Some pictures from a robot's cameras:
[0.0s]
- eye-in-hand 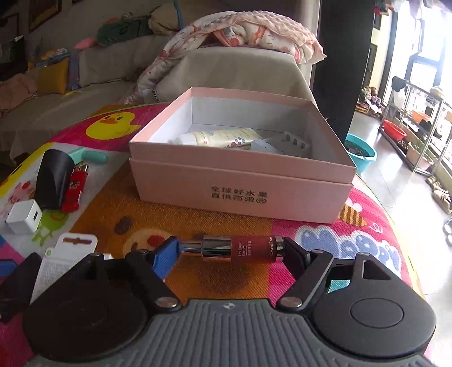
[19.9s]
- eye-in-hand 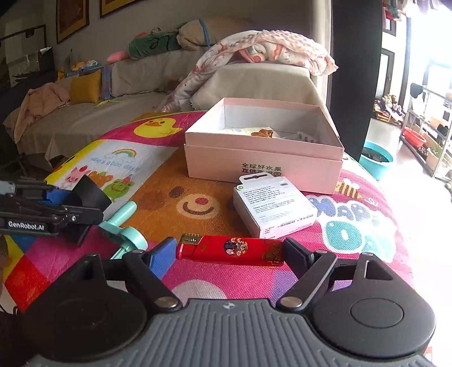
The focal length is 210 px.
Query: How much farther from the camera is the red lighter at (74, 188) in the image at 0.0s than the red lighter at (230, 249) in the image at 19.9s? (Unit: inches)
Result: 2.7 inches
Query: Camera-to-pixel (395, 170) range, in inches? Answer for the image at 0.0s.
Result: 53.6 inches
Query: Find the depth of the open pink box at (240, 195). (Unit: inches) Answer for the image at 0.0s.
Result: 7.1 inches
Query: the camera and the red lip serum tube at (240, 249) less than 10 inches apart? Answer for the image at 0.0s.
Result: yes
